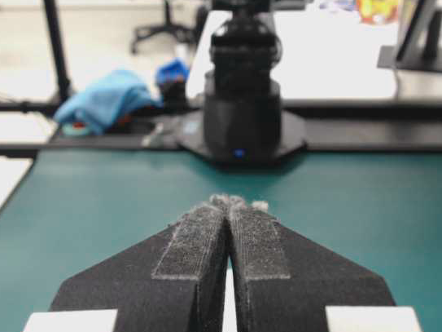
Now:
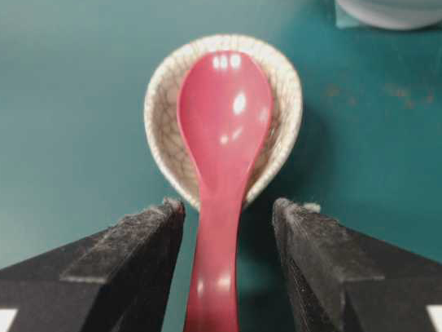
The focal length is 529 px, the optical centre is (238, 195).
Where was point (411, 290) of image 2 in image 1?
on the gripper
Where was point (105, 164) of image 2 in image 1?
out of view
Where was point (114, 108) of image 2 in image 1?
out of view
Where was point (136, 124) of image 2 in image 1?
out of view
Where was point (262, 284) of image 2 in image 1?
out of view
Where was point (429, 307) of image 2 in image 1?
on the gripper
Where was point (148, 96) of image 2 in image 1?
out of view
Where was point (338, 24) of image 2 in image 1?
out of view
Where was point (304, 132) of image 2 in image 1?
out of view
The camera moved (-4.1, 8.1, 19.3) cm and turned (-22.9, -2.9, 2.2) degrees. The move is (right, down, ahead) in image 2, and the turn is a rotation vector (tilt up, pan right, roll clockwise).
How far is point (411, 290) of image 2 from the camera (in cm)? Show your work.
Match in image 1: it moves with the camera, so can't triangulate
Depth by eye ≈ 8.6 cm
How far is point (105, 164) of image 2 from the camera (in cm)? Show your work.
Match in image 1: out of view, so can't triangulate
Depth by eye ≈ 22.8 cm
